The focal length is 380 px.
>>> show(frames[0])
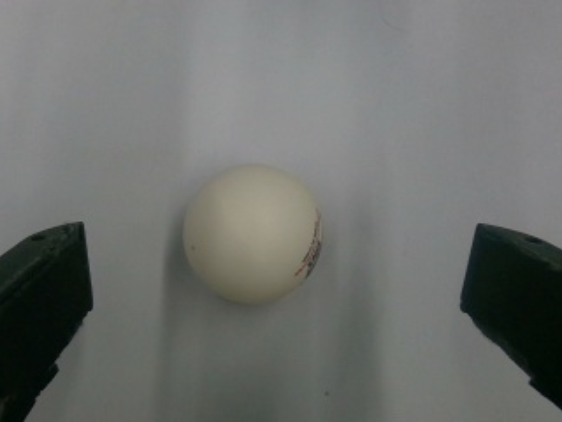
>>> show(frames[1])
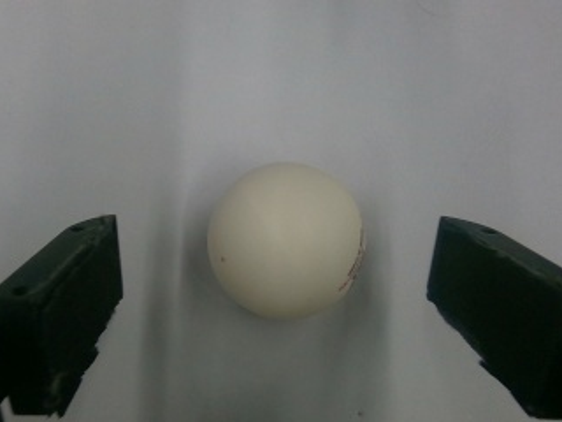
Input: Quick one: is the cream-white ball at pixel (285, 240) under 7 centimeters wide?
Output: Yep
